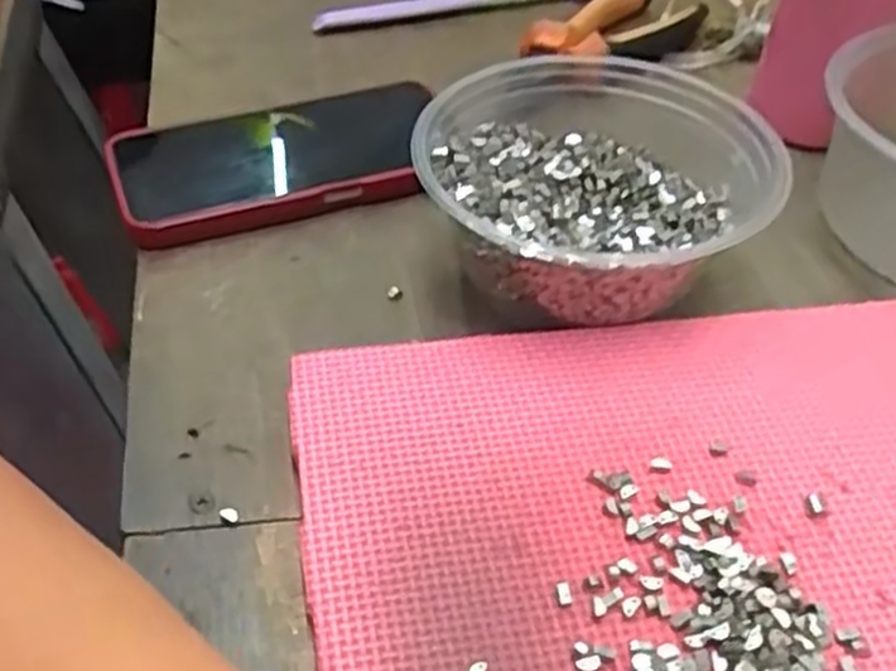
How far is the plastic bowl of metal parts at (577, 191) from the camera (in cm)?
36.1
